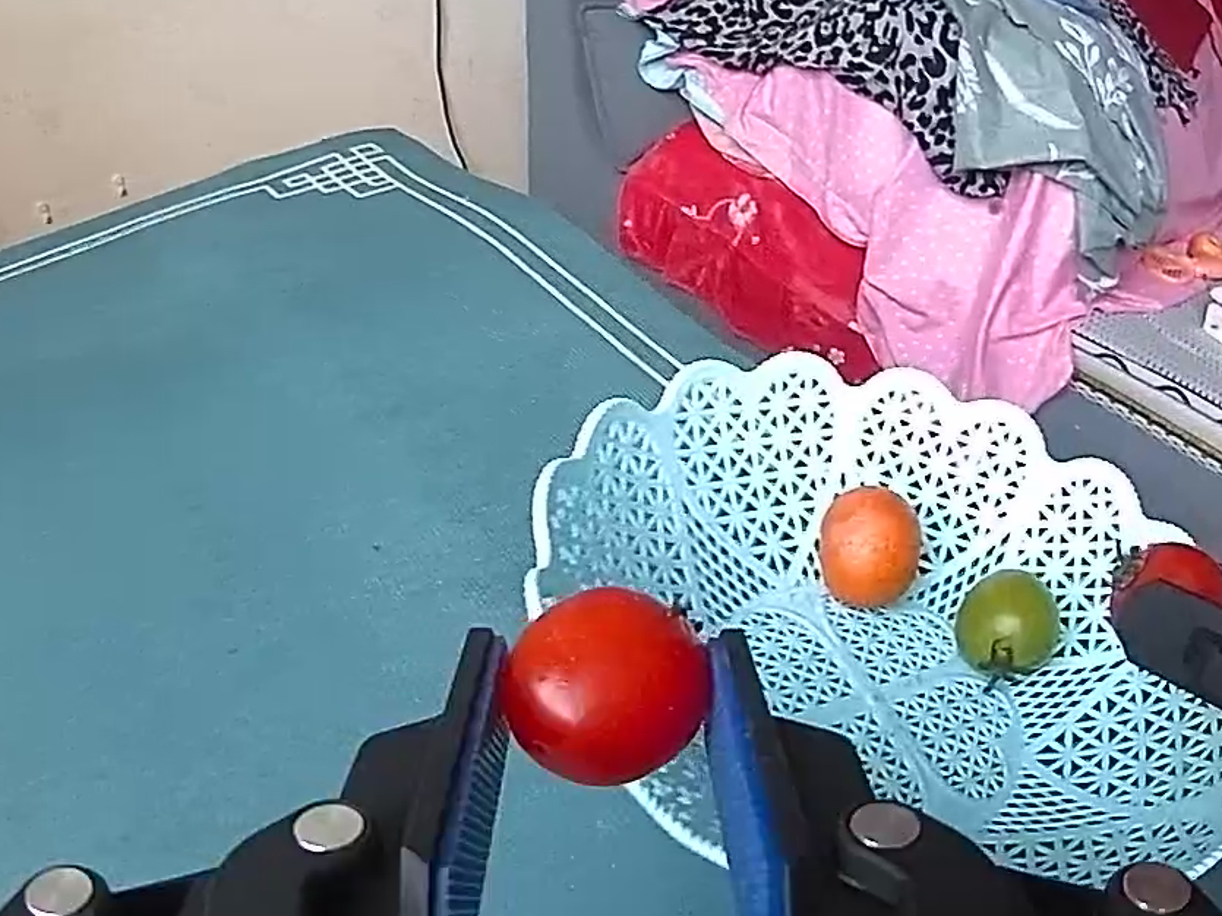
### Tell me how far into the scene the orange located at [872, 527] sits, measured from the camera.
about 27.0 cm

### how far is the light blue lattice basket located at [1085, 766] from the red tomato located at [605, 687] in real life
about 19.8 cm

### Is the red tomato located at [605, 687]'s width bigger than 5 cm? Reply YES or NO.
NO

